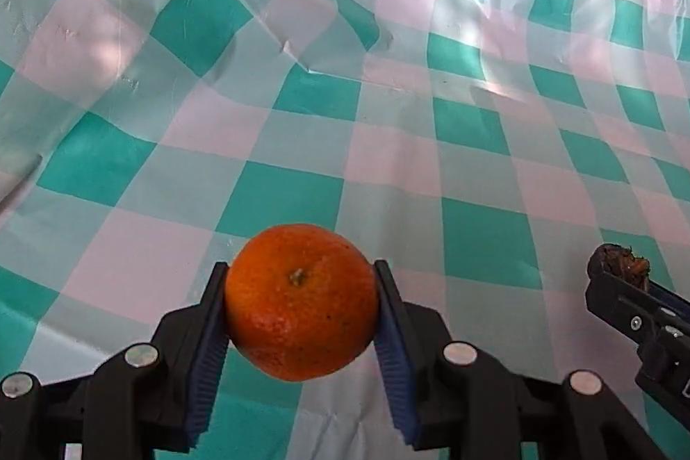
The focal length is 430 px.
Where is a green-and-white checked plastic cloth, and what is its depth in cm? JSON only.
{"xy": [181, 19], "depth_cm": 23.9}
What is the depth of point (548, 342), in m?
0.17
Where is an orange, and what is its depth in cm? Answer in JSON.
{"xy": [302, 300], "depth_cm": 9.2}
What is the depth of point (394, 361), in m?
0.09
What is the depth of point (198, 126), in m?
0.26
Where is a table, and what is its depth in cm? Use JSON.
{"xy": [236, 60], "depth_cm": 28.5}
